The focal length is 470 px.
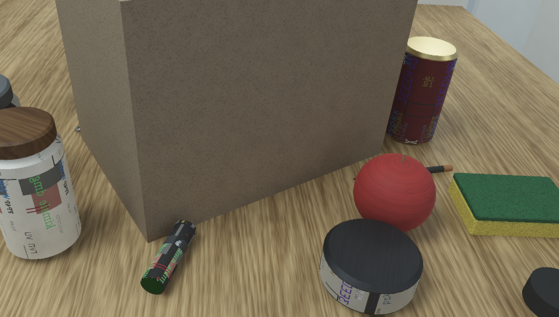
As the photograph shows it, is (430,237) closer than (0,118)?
No

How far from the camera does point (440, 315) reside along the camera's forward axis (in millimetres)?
393

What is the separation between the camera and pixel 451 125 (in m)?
0.66

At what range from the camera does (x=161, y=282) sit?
1.239ft

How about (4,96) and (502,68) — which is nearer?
(4,96)

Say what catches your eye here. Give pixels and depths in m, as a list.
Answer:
- jar (35, 185): 0.361 m
- sponge (507, 205): 0.478 m
- can (421, 90): 0.557 m

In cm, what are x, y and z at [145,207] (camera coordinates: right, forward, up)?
(-11.6, 40.9, -4.2)

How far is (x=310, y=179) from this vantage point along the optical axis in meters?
0.53

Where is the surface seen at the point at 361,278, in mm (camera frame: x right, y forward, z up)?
(65, 374, -94)

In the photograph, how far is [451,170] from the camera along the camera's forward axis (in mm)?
562

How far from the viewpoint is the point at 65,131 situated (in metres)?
0.57

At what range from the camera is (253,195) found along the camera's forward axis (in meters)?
0.48

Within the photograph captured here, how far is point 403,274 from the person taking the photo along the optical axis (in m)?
0.38

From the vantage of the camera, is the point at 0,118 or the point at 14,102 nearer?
the point at 0,118

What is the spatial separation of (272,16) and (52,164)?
208mm

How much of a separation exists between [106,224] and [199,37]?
20.7 cm

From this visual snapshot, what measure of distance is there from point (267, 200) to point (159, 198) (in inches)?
4.88

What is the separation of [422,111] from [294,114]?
7.75 inches
